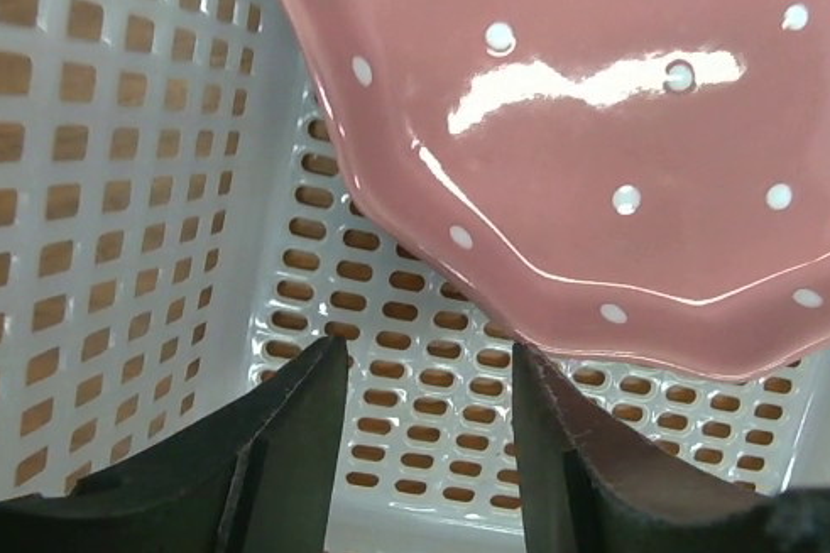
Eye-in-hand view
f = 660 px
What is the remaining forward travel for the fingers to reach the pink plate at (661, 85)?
5.4 cm.
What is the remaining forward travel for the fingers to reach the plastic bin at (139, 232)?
1.4 cm.
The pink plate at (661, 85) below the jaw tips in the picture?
No.
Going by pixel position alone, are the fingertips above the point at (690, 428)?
Yes.
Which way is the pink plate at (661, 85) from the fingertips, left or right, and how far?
5.6 cm right.
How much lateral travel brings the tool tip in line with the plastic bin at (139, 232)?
6.0 cm left.
